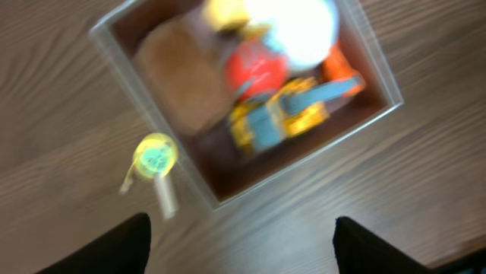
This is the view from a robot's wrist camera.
Input: Which way should the gripper drift, right or left, to steer clear of the small yellow-green disc at (154, 155)?
Output: right
Input: If we want the truck at (285, 114) and the brown toy at (182, 76) less likely to touch, which way should the brown toy at (182, 76) be nudged sideways in the picture, right or left?
Output: left
Input: To find the small yellow-green disc at (154, 155) in the image after spotting the red ball at (258, 70), should I look left or right?
Output: left
Input: A box must be placed so both the white stick at (168, 199) and the truck at (285, 114) are to its left in the image. Which one should it sit just beside, the white stick at (168, 199) or the truck at (285, 114)?
Output: the truck
Input: Looking at a see-through print of this image from the printed side, is the white stick at (168, 199) to the right or left of the red ball at (258, 70)?
Output: left
